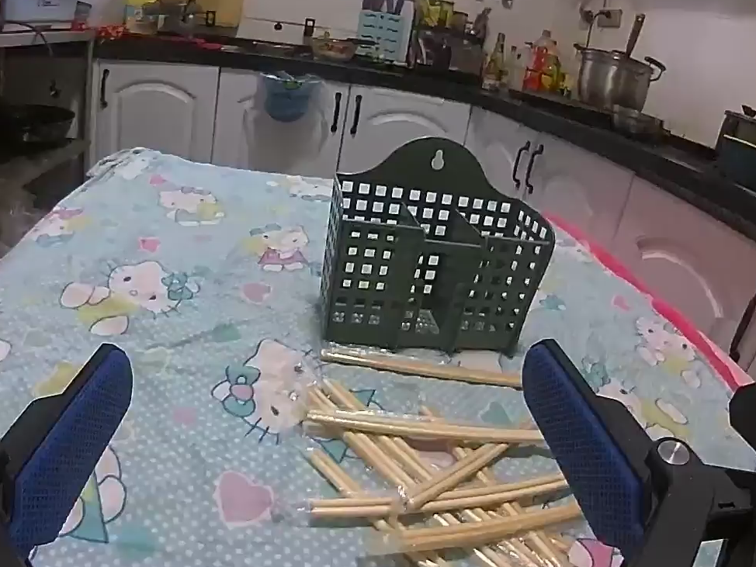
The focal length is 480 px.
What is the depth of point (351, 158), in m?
1.54
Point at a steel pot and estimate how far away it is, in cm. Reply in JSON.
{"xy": [612, 76], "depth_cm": 109.4}
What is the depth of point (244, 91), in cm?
143.7
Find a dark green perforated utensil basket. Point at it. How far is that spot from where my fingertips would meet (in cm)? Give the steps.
Where the fingertips would meet: pixel (318, 347), depth: about 13.1 cm
Dark green perforated utensil basket: pixel (438, 261), depth: about 36.9 cm
Forward = object depth - fingertip depth = 36.9 - 13.1 = 23.8 cm
Right of the fingertips: about 9.4 cm
Down from the fingertips: about -0.4 cm
Distance = sqrt(forward^2 + right^2 + down^2) = sqrt(23.8^2 + 9.4^2 + (-0.4)^2) = 25.6 cm
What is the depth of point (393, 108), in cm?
148.4
